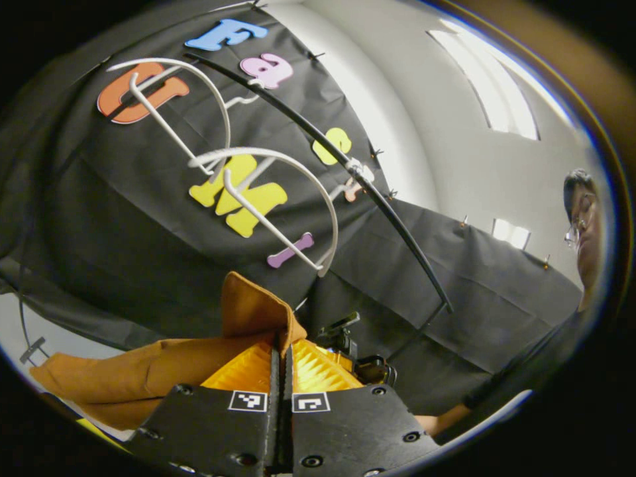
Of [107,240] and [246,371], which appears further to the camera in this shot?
[107,240]

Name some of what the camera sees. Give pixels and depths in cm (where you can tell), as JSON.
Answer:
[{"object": "brown garment", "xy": [256, 312]}, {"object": "rail", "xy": [340, 155], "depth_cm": 28.8}, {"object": "forearm", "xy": [440, 422]}]

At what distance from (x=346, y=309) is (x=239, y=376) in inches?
42.13

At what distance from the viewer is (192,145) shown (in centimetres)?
53.5

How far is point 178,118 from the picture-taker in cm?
45.9

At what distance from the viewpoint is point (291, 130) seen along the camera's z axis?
28.64 inches

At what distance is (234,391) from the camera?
59 millimetres

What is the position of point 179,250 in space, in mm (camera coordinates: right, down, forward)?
(-503, 47, 656)

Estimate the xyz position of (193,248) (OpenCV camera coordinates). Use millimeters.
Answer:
(-457, 39, 686)

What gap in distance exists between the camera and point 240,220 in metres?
0.770

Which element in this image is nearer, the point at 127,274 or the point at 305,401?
the point at 305,401

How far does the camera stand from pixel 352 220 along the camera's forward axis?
1.115m

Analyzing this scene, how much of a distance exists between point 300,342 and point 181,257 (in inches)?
29.34

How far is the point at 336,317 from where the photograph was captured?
1053 millimetres

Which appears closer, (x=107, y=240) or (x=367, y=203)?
(x=107, y=240)

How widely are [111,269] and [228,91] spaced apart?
2.835 ft

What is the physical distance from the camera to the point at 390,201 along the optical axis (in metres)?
1.228

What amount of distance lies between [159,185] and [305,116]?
630 millimetres
